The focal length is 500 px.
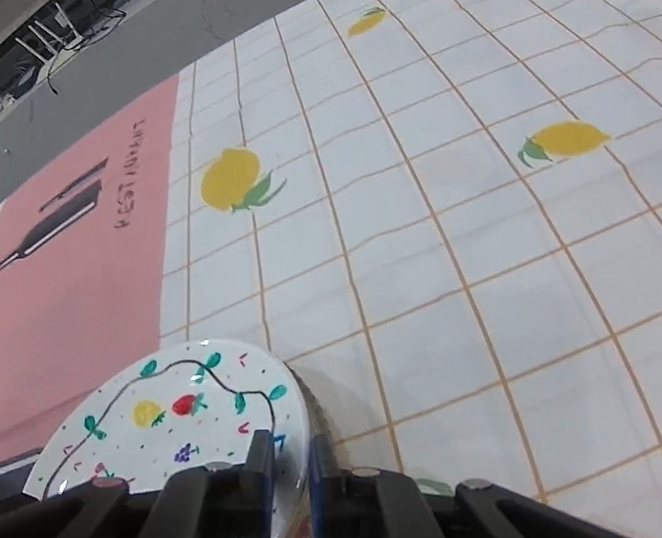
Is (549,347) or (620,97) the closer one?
(549,347)

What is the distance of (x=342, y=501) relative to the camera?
9.1 cm

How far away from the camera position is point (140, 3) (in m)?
1.370

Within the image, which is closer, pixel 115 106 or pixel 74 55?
pixel 74 55

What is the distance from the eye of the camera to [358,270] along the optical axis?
259 mm

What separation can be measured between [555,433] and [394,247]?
12.2cm

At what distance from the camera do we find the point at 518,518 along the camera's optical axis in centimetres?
7.6

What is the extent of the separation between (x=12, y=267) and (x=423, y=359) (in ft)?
1.431

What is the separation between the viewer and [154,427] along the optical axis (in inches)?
7.61

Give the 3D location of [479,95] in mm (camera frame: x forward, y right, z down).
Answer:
(298, 93, -109)

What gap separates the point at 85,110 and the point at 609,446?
1.720 metres

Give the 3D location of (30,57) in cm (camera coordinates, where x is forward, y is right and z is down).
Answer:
(149.4, -104.5, -79.5)

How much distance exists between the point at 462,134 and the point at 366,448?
0.600 feet

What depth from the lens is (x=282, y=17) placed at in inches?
19.74

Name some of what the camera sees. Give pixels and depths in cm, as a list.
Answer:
- lemon-print cloth (506,276): 22.1 cm

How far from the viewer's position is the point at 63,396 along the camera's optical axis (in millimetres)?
302

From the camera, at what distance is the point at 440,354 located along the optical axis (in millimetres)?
213

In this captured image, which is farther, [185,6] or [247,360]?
[185,6]
